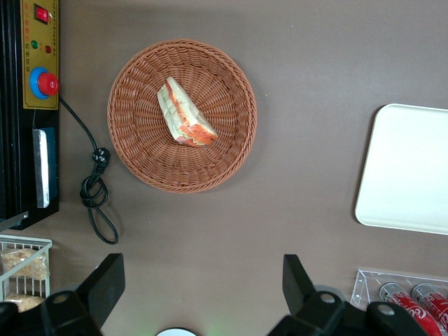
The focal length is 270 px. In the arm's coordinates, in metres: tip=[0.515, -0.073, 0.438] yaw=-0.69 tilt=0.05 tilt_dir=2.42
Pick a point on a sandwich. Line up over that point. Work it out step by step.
Sandwich: pixel (183, 114)
Going straight down, the gripper lands at: (228, 166)
Offset right in the picture: about -0.073 m
Offset up in the picture: about 0.099 m
Picture right, in the arm's axes = (cos(yaw), sin(yaw)) = (cos(-0.69), sin(-0.69)) = (0.771, -0.637)
Picture up, in the arm's axes = (-sin(yaw), cos(yaw)) = (0.637, 0.771)
Move = offset right * picture right + offset up * picture up = -0.073 * (0.771, -0.637) + 0.099 * (0.637, 0.771) = (0.007, 0.123) m
Goal = tip + move = (0.515, -0.073) + (0.007, 0.123) = (0.522, 0.050) m
Length of the move = sqrt(0.007^2 + 0.123^2) = 0.123 m
Already lined up (within 0.02 m)? 0.123 >= 0.02, so no
